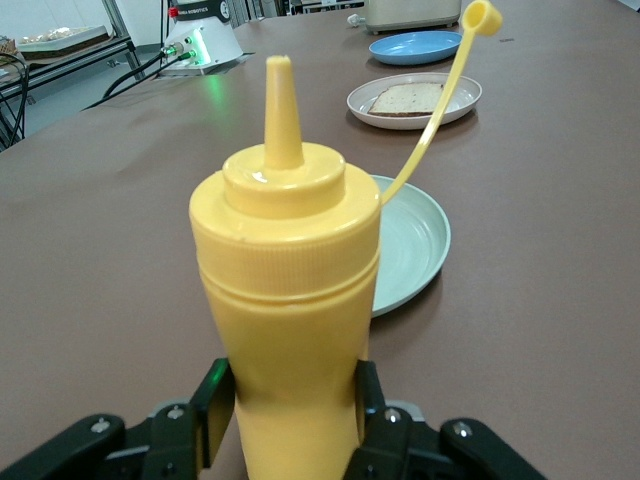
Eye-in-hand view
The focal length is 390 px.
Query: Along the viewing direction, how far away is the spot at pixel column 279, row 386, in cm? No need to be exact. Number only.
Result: 13
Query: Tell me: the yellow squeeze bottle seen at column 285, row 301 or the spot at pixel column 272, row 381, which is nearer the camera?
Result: yellow squeeze bottle seen at column 285, row 301
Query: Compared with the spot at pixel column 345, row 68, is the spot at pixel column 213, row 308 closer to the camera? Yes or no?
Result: yes
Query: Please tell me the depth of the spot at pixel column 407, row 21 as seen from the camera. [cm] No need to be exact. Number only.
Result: 102
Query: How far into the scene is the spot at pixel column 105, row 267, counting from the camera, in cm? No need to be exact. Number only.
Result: 38
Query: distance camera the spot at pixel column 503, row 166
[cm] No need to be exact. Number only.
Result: 43
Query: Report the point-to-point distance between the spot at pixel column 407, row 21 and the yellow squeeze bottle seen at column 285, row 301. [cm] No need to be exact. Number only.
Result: 112
